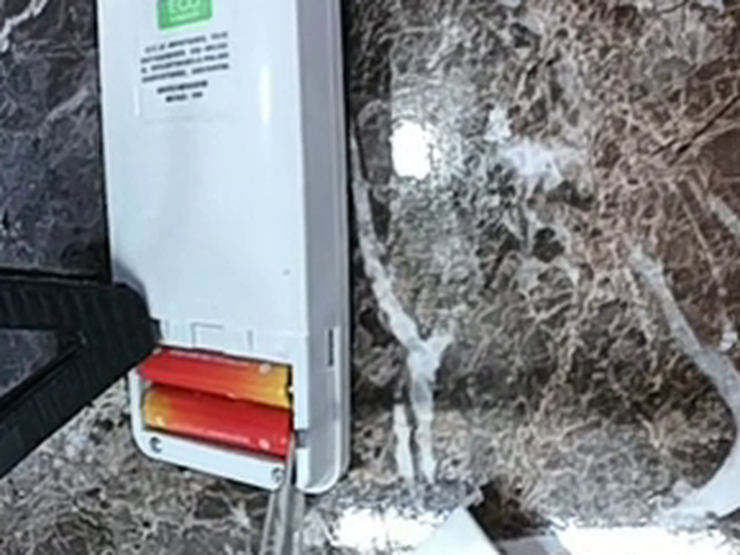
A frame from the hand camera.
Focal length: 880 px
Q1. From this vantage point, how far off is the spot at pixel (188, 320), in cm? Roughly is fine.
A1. It's about 18cm away.

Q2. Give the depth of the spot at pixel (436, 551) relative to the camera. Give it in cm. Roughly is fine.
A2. Approximately 16cm.

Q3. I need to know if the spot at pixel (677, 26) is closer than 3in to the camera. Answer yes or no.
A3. no

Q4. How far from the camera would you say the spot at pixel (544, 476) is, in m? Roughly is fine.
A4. That's 0.16m.

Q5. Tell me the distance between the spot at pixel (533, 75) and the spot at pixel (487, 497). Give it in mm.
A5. Around 78mm, point to point.

